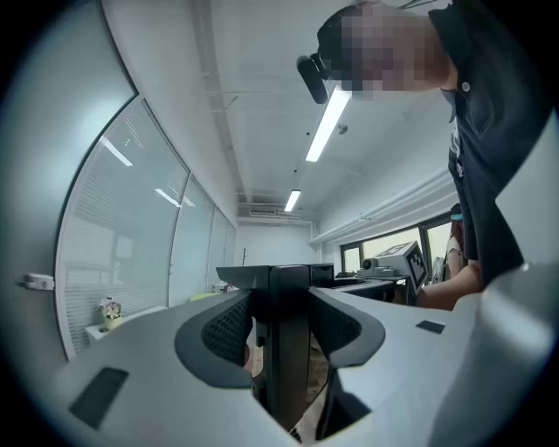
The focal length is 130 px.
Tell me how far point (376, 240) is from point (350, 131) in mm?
2388

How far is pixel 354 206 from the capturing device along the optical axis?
9.243ft

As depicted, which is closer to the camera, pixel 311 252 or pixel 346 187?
pixel 346 187

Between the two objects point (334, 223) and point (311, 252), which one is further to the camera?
point (311, 252)

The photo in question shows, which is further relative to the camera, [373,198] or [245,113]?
[373,198]

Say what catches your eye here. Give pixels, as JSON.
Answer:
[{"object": "telephone", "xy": [288, 288]}]

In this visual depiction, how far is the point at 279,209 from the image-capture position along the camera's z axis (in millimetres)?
4407

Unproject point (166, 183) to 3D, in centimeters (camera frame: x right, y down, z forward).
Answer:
(-117.7, -42.3, 109.0)

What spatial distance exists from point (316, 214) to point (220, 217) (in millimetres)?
3253

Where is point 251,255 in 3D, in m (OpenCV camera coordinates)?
(-0.972, 1.043, 4.323)

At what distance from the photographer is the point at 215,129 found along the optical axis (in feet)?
6.452

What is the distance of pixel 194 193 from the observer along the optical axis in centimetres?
167.9

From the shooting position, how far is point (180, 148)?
1190 millimetres

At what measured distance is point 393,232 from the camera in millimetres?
2223

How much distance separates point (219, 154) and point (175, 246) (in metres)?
2.037

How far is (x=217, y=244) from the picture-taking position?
263.3 centimetres

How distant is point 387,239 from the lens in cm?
238.5

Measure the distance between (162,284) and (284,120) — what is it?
2.777 metres
